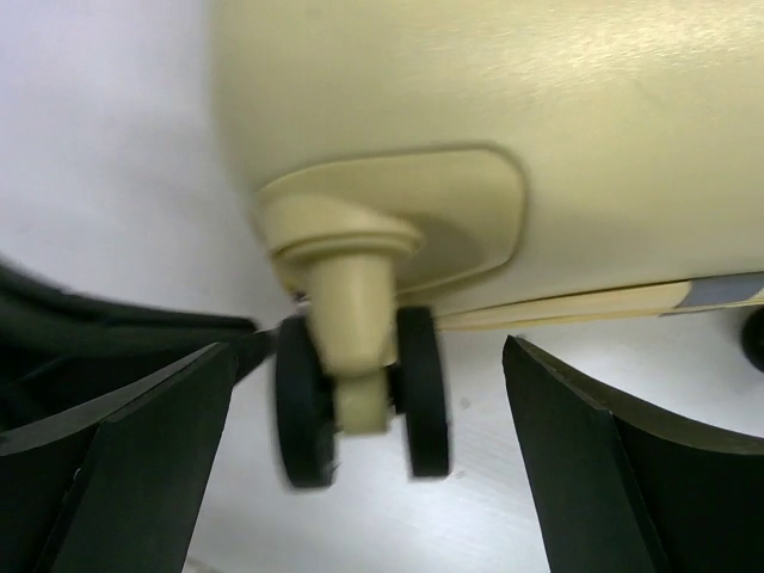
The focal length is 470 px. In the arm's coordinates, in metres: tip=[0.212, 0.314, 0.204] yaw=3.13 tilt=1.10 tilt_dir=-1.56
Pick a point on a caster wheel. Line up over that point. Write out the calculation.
Caster wheel: at (358, 400)
Spot straight below the gripper: (367, 350)
Error right in the picture: about -0.002 m
Error up in the picture: about -0.015 m
Picture right, in the arm's axes = (cos(yaw), sin(yaw)) = (cos(3.13), sin(3.13)) = (-1.000, 0.012)
Picture up, in the arm's axes = (-sin(yaw), cos(yaw)) = (-0.012, -1.000)
Move = error right * picture right + error up * picture up = -0.002 * (-1.000, 0.012) + (-0.015) * (-0.012, -1.000) = (0.002, 0.015) m
Target = tip + move = (0.212, 0.314) + (0.002, 0.015) = (0.214, 0.329) m
Length of the move = sqrt(0.002^2 + 0.015^2) = 0.015 m
Lined up before the move (within 0.02 m)? 0.015 < 0.02, so yes
